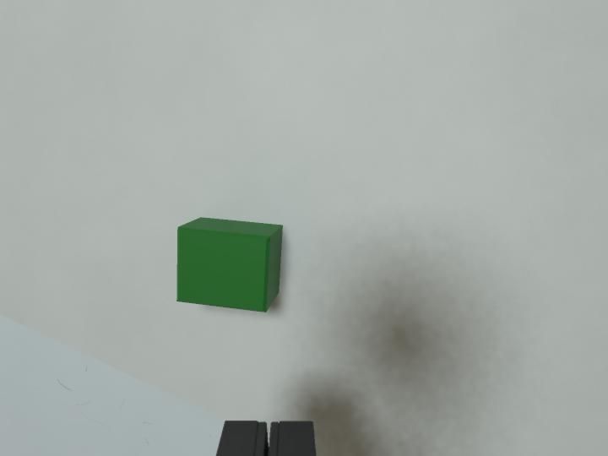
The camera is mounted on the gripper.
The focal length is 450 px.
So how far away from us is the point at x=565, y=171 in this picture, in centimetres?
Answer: 15.4
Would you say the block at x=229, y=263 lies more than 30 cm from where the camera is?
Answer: no
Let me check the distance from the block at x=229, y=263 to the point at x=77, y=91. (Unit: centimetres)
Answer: 9.4
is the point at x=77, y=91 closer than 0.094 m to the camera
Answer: no
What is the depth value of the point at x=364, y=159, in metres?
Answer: 0.163
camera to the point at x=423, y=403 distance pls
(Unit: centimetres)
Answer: 17.7
